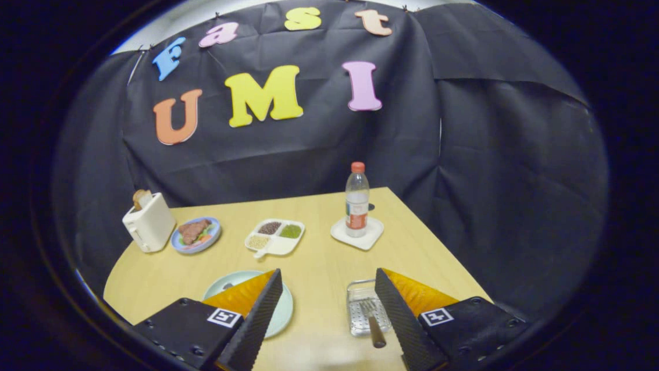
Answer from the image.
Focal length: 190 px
In camera coordinates, point (392, 125) has a depth of 87.2 centimetres.
Looking through the camera, point (406, 111) is about 83.0 centimetres away.
A string stretched from point (392, 125) to point (484, 220) would measure 71.8 centimetres.
